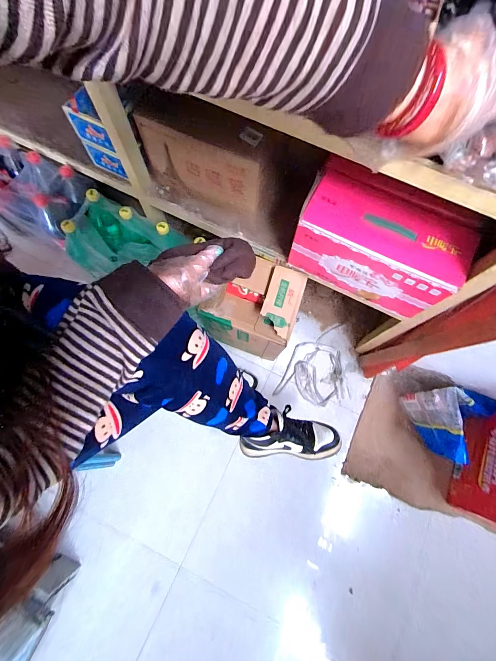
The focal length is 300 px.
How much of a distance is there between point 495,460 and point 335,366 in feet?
1.527

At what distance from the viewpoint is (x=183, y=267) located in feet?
1.210

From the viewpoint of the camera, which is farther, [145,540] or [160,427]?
[160,427]

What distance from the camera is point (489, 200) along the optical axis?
0.368m

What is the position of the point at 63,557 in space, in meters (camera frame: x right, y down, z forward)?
(-0.461, 0.568, 0.745)

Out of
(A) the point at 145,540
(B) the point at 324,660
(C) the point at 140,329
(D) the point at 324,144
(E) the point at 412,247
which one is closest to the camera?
(C) the point at 140,329

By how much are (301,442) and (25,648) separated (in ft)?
2.200

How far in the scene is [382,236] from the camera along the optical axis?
0.530 metres

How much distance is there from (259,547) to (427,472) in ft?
1.917

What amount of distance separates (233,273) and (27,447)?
11.18 inches

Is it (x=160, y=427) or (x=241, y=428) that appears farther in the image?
(x=160, y=427)

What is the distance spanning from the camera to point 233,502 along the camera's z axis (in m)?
1.235

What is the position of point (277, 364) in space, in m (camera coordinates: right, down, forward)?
(0.097, 0.113, 0.991)

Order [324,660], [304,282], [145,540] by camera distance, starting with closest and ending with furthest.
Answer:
[304,282], [145,540], [324,660]

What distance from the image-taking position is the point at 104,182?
79.7cm

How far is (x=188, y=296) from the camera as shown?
37.4 centimetres

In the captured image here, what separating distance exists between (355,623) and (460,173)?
45.94 inches

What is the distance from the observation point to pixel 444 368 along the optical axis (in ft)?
2.670

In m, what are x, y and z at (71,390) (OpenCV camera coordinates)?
(-0.187, 0.064, 0.316)

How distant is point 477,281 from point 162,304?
502mm

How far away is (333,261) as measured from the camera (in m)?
0.599

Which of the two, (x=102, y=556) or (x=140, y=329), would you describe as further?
(x=102, y=556)

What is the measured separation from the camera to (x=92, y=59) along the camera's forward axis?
0.190m
